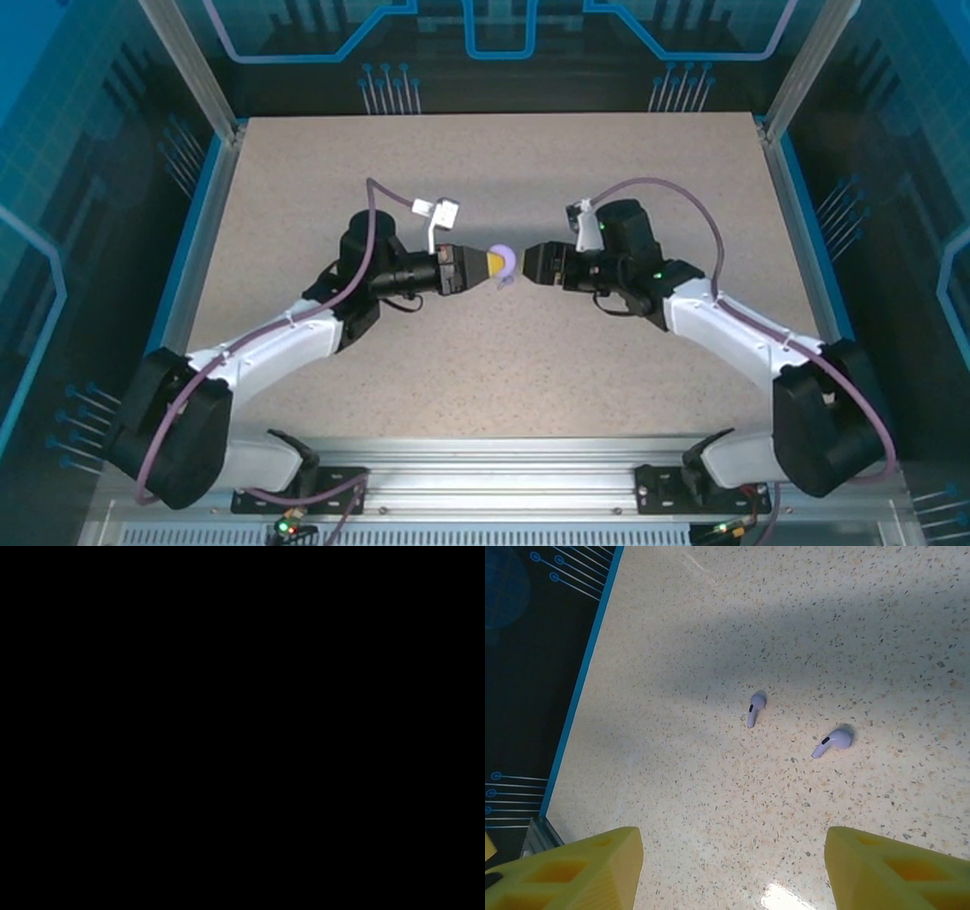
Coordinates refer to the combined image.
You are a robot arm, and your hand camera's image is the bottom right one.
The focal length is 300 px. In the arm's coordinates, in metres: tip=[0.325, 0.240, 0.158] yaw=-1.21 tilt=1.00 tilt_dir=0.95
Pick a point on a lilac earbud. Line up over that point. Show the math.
Lilac earbud: pixel (755, 708)
Spot straight below the gripper: (876, 833)
Gap right in the picture ≈ -0.087 m
Gap up in the picture ≈ 0.111 m
Picture right, in the arm's axes = (cos(yaw), sin(yaw)) = (cos(-1.21), sin(-1.21)) = (0.353, -0.936)
Picture up, in the arm's axes = (-sin(yaw), cos(yaw)) = (0.936, 0.353)
Move = gap right × picture right + gap up × picture up = -0.087 × (0.353, -0.936) + 0.111 × (0.936, 0.353) = (0.073, 0.121) m
Target = tip + move = (0.325, 0.240) + (0.073, 0.121) = (0.398, 0.361) m
Distance to move = √(0.073² + 0.121²) = 0.141 m
Lined up before the move (within 0.02 m)? 0.141 ≥ 0.02, so no
